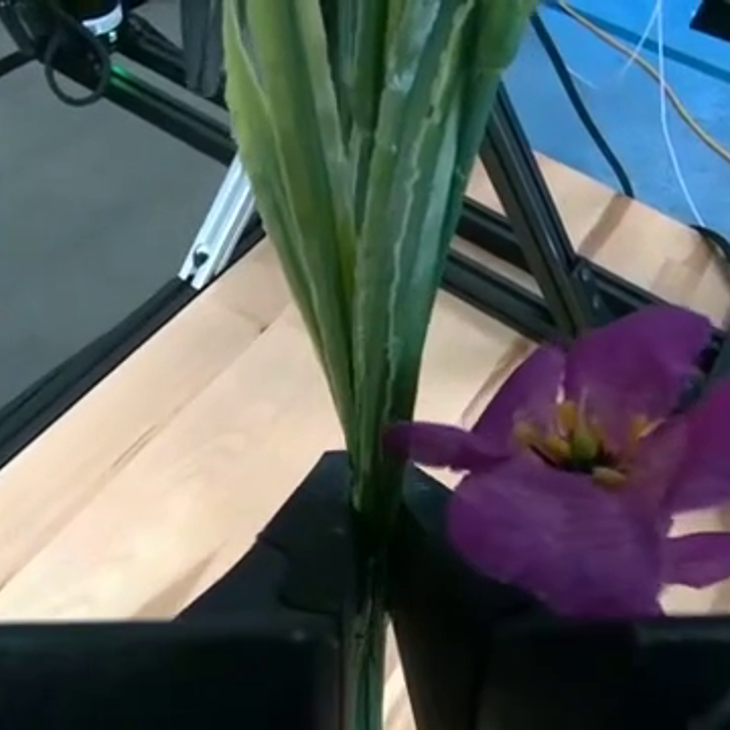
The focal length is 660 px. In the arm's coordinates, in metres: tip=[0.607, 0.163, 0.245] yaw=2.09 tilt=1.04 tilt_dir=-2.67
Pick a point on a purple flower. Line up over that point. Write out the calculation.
Purple flower: at (603, 457)
Where the gripper would land: (376, 477)
Offset right in the image ≈ 0.023 m
Offset up in the image ≈ -0.013 m (measured in the arm's xy plane; from this camera angle, the point appears above the landing spot)
Image right, in the arm's axes = (cos(yaw), sin(yaw)) = (cos(2.09), sin(2.09)) = (-0.496, 0.868)
Image up, in the arm's axes = (-sin(yaw), cos(yaw)) = (-0.868, -0.496)
Move = offset right × image right + offset up × image up = 0.023 × (-0.496, 0.868) + (-0.013) × (-0.868, -0.496) = (0.000, 0.026) m
Goal = tip + move = (0.607, 0.163) + (0.000, 0.026) = (0.607, 0.189) m
Length of the move = √(0.000² + 0.026²) = 0.026 m
Lined up to begin with (within 0.02 m)? 0.026 ≥ 0.02, so no
